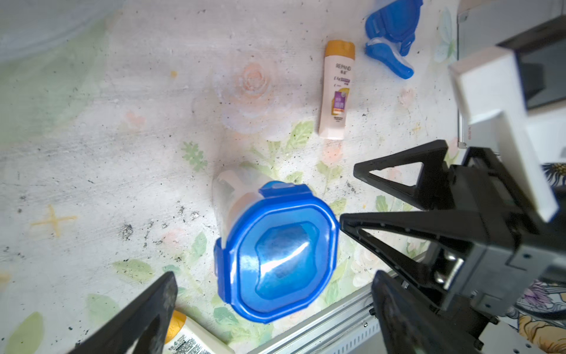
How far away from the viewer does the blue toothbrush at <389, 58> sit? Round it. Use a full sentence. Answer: Relative to the camera, the blue toothbrush at <389, 58> sits at a depth of 0.30 metres.
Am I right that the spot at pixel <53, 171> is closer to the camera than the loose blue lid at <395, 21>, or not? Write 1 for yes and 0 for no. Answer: 1
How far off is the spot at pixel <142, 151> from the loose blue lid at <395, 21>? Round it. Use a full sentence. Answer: distance from the loose blue lid at <395, 21> to the spot at pixel <142, 151> is roughly 0.39 metres
